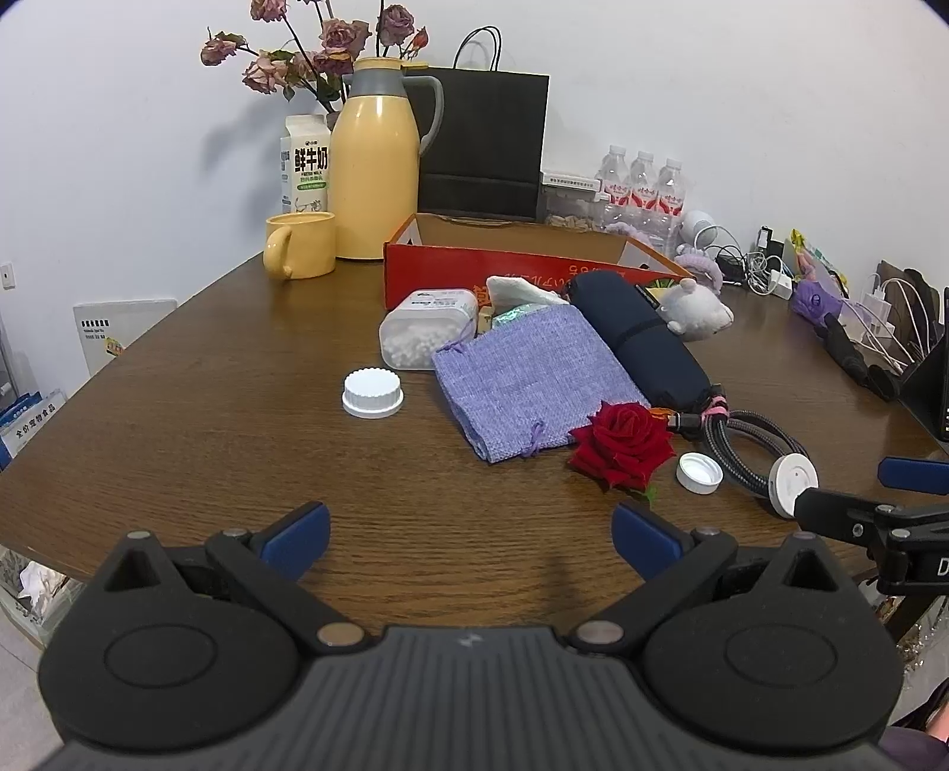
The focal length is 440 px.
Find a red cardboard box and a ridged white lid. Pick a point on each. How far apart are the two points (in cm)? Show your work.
Red cardboard box: pixel (433, 252), depth ≈ 40.3 cm
Ridged white lid: pixel (370, 392), depth ≈ 27.5 cm
Difference in the image plane ≈ 13.5 cm
Depth difference = 40.3 - 27.5 = 12.8 cm
Distance = √(difference in the image plane² + depth difference²) = √(13.5² + 12.8²) = 18.6 cm
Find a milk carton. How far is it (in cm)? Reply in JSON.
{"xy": [304, 146], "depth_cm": 59.3}
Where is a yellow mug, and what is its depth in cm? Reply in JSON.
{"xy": [301, 242], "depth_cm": 49.9}
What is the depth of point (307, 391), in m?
0.298
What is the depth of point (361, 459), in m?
0.242
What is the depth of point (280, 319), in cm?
40.7
